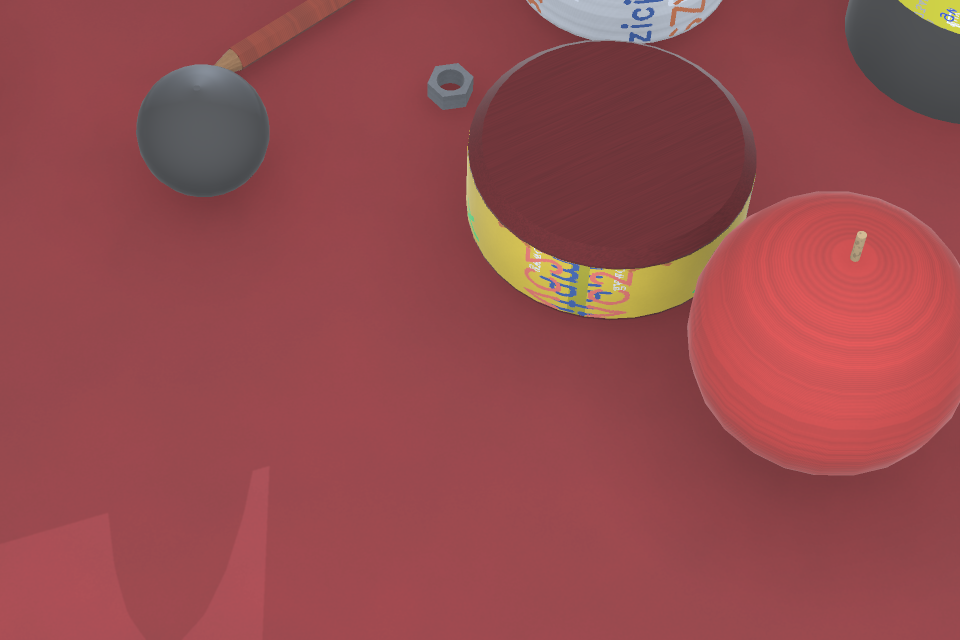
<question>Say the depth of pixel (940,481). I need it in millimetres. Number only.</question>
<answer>558</answer>
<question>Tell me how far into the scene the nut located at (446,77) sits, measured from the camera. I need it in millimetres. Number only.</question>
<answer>631</answer>
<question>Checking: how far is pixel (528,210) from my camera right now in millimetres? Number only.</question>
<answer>563</answer>
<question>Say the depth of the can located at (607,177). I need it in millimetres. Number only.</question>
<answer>570</answer>
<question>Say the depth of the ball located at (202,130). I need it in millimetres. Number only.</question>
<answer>576</answer>
